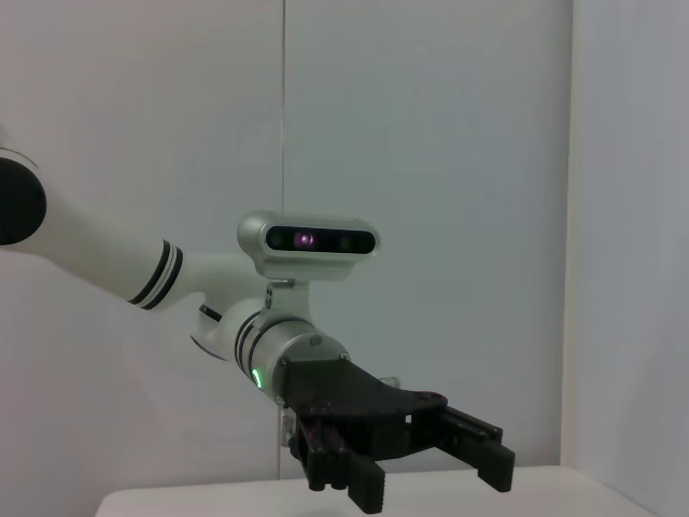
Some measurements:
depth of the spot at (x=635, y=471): 638 mm
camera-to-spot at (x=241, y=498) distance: 633 mm
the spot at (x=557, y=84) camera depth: 750 mm
